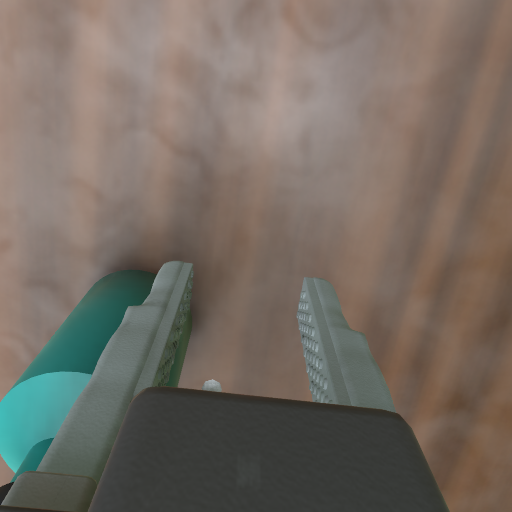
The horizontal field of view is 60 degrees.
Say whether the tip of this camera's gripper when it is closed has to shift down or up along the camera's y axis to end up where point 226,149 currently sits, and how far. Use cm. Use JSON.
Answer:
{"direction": "up", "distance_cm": 6.4}

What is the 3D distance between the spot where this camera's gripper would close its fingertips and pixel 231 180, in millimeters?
72

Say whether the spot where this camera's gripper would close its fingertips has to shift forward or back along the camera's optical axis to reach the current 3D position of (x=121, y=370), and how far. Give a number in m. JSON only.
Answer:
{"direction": "back", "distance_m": 0.069}

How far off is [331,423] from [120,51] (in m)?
0.198

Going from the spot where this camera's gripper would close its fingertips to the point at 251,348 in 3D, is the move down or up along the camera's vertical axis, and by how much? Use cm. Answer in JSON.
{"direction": "down", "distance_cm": 4.0}

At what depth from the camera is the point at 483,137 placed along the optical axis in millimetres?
212

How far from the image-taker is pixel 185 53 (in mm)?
198

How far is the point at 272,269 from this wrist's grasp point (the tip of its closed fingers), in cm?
7.0

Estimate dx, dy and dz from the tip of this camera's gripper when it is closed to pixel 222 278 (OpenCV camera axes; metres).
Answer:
(-0.014, -0.001, 0.070)

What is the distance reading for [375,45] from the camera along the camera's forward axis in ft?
0.648

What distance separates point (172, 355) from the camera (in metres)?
0.129

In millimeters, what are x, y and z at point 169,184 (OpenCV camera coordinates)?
(-43, -35, 220)

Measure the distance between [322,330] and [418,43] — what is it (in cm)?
14.4

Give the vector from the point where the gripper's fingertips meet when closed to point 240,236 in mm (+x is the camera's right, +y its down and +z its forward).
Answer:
(-4, -23, 62)

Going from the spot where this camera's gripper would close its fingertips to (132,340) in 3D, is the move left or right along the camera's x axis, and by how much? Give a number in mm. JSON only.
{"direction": "left", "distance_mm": 27}

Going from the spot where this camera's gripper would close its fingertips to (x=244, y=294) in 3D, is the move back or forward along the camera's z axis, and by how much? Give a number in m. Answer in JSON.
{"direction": "forward", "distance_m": 0.074}

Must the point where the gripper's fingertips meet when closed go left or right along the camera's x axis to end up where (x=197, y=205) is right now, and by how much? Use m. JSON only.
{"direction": "left", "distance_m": 0.026}

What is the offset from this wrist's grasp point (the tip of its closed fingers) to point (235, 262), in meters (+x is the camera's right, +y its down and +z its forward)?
(-0.007, -0.009, 0.067)

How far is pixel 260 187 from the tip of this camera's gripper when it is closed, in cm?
7.0

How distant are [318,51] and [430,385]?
196 millimetres
